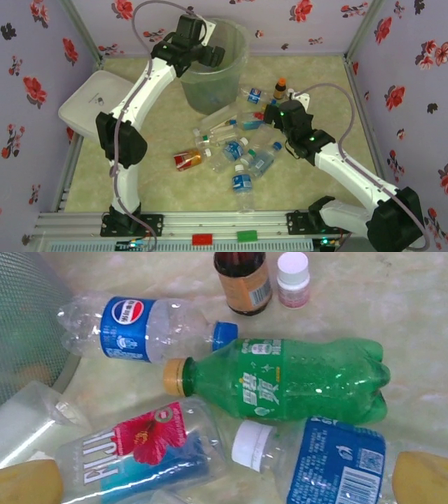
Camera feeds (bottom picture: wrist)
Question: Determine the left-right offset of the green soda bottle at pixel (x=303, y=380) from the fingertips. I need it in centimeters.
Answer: right 5.3 cm

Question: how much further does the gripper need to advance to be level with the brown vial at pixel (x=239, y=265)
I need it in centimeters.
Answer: 19.6 cm

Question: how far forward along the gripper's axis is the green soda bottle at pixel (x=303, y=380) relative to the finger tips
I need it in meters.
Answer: 0.120 m

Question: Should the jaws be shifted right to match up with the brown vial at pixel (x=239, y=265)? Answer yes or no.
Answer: yes

